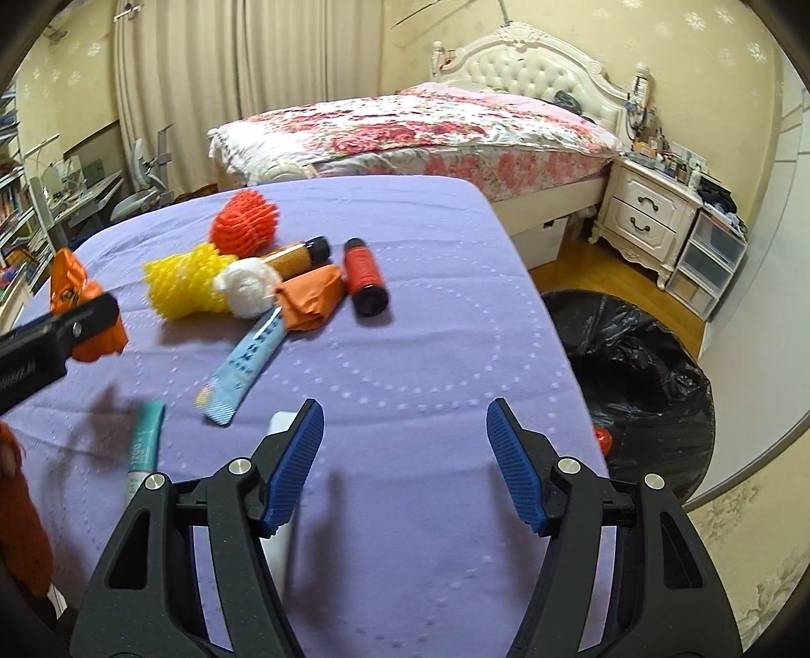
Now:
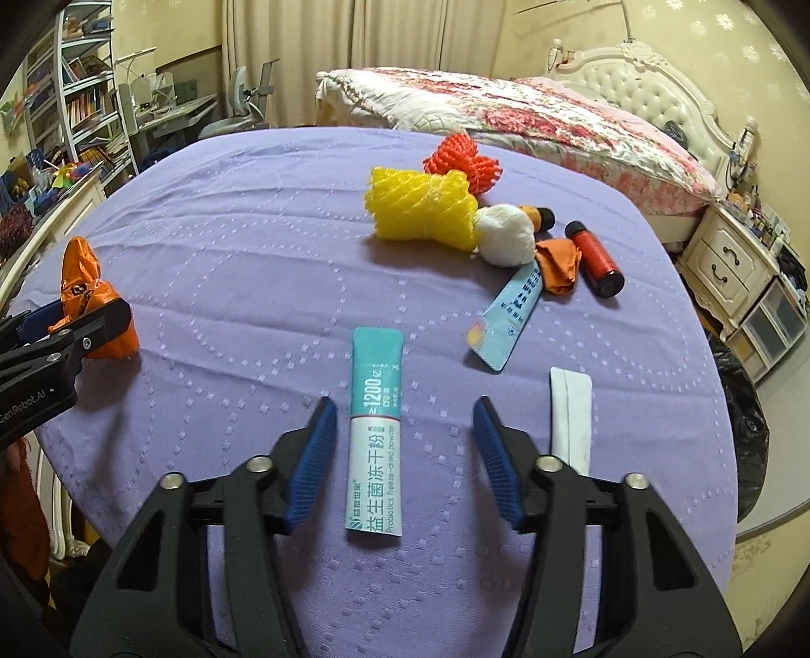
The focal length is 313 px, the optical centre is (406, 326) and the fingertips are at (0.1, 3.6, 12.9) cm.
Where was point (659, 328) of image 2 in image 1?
[452, 329]
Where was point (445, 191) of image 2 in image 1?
[188, 268]
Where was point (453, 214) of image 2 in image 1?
[196, 287]
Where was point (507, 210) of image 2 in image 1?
[231, 268]
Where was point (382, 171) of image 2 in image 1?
[148, 266]
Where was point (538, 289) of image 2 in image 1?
[279, 333]
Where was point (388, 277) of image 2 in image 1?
[167, 355]
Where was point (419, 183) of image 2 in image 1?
[173, 267]
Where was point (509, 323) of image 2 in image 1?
[236, 378]
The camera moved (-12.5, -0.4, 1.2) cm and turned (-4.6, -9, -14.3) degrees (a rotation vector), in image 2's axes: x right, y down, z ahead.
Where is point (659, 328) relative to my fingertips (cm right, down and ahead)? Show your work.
In image 1: (452, 329)
Lens distortion: too large to triangulate
Estimated depth ≈ 17.0 cm
Right of the camera ≈ 18.2 cm
Down from the camera ≈ 0.1 cm
From the fingertips = (right, down, depth) - fingertips = (18.2, 0.1, 17.0) - (0.1, 3.6, 12.9) = (18.1, -3.5, 4.1) cm
Between the fingers? no
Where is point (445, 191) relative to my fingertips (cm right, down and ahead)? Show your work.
In image 1: (188, 268)
Lens distortion: too large to triangulate
Estimated depth ≈ 17.3 cm
Right of the camera ≈ 2.4 cm
Down from the camera ≈ -8.1 cm
From the fingertips = (right, down, depth) - fingertips = (2.4, -8.1, 17.3) - (0.1, 3.6, 12.9) = (2.3, -11.7, 4.4) cm
Between the fingers? no
